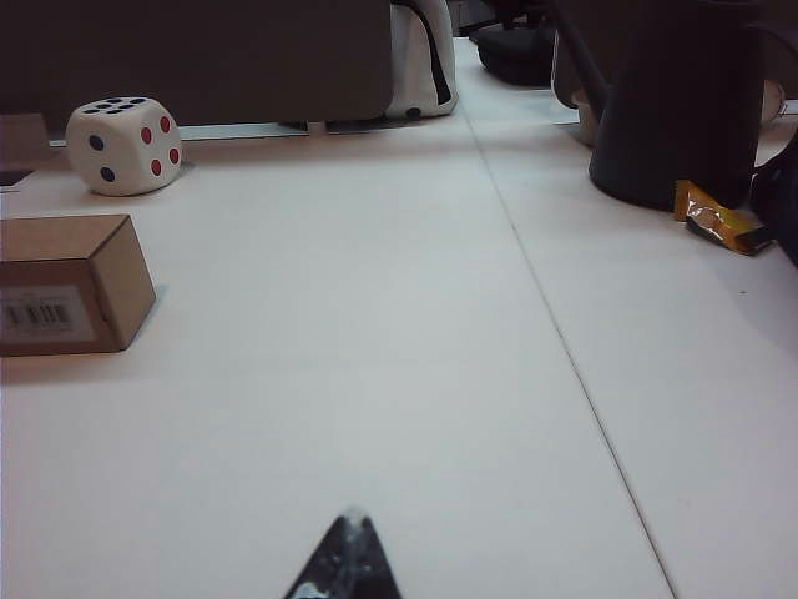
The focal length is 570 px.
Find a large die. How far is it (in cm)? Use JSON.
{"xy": [122, 140], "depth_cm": 55.2}
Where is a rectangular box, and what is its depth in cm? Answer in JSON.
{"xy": [76, 286], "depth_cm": 33.9}
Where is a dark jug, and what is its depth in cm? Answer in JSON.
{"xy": [680, 112], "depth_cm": 47.5}
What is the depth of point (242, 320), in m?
0.390
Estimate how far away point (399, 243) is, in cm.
47.7
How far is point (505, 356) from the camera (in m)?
0.347
